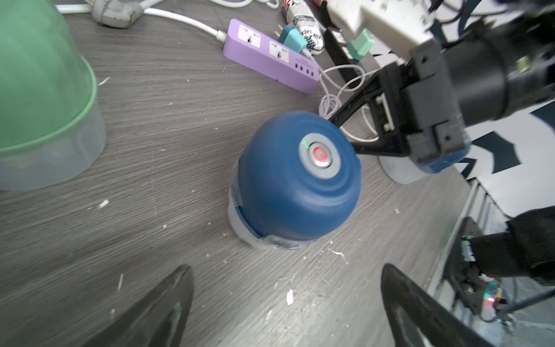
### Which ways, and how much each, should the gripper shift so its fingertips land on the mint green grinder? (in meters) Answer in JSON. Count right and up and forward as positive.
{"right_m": -0.127, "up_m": 0.056, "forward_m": 0.042}

